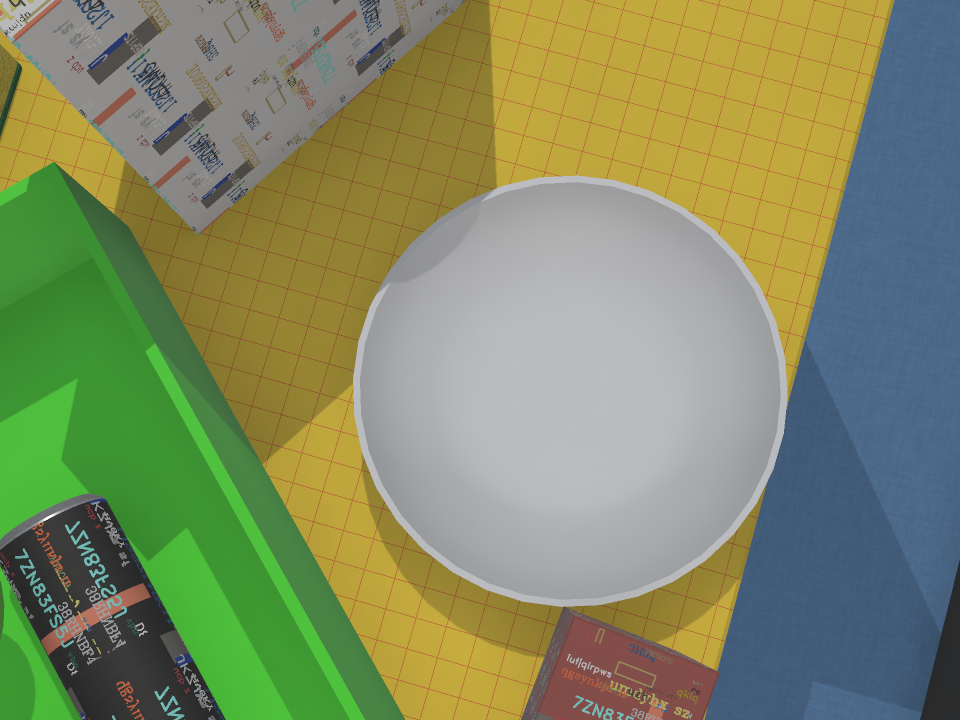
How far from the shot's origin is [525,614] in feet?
2.372

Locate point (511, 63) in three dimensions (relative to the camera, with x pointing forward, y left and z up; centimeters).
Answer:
(75.8, -1.5, 14.1)

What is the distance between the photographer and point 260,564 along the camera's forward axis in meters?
0.727

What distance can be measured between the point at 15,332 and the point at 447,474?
8.43 inches

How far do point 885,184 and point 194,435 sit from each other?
1.204 meters

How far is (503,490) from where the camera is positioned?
2.381 feet

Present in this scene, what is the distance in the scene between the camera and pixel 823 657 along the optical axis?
161.0 centimetres

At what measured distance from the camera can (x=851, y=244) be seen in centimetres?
166.6

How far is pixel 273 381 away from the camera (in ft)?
2.431

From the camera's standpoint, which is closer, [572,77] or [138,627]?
[138,627]

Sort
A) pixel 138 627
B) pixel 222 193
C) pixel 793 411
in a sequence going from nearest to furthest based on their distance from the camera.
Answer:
pixel 138 627
pixel 222 193
pixel 793 411

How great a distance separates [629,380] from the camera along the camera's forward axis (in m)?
0.732

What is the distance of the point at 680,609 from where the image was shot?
0.721 m

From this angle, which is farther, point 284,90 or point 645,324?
point 645,324

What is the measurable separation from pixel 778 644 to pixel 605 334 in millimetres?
960

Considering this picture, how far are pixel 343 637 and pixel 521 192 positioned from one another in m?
0.209

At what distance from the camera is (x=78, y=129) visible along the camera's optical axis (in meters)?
0.760

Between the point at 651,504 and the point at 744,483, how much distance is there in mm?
46

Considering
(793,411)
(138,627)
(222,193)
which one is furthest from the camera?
(793,411)

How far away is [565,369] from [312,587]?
157 millimetres

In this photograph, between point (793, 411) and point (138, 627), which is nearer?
point (138, 627)

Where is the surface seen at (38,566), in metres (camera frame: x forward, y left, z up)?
(0.677, 0.188, -0.088)

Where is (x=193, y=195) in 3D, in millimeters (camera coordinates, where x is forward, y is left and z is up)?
(702, 126, 72)
